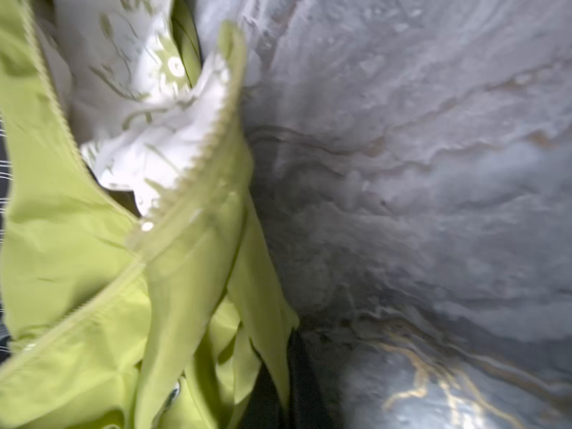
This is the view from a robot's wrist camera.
Estimate the depth separation of the surface at 307,312 relative to the surface at 497,59.
0.048 metres

The surface at 367,217 is how far from the camera?
0.107 metres

Camera-wise, the surface at 563,377 or the surface at 412,364, which is closer?
the surface at 563,377

How far from the camera would you say the surface at 477,19 is?
0.082 metres

Give me the direct distance from the surface at 307,312 to the surface at 497,59.
0.124 metres

